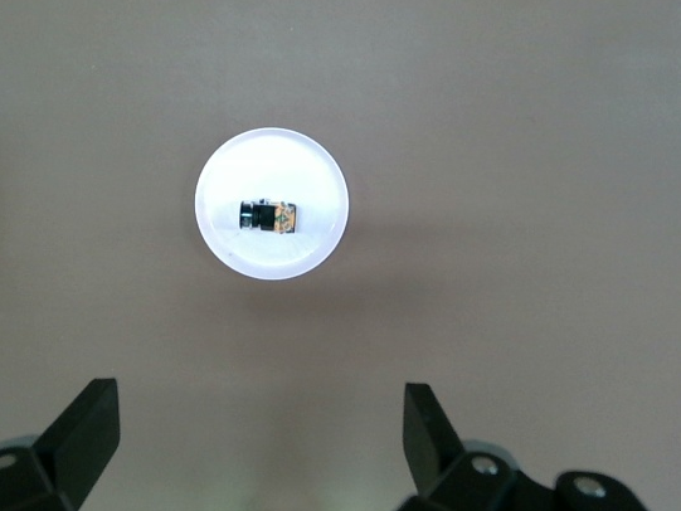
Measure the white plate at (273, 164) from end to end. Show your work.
Physical size ≈ 18.5 cm
Endpoints: (195, 203), (348, 203)
Apparent size = 348 - 195 = 153 px
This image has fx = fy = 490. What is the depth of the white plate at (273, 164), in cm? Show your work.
Distance from the camera = focal length · physical size / apparent size = 490 · 18.5 / 153 = 59.2 cm
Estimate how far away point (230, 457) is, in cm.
66.4
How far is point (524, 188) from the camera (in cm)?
59.8
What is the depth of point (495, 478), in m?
0.100
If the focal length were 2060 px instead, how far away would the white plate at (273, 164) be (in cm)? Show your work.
Distance from the camera = focal length · physical size / apparent size = 2060 · 18.5 / 153 = 249.1 cm
